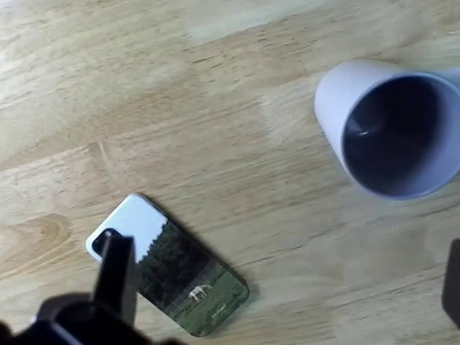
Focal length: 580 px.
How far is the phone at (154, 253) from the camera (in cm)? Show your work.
Physical size ≈ 14.8 cm
Endpoints: (109, 216), (231, 315)
Size in the image = √((231 − 109)² + (315 − 216)²) = 157 px
Distance = focal length × physical size / size in the image = 580 × 14.8 / 157 = 54.7 cm
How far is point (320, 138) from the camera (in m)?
0.495
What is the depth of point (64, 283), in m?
0.548
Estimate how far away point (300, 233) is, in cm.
52.4
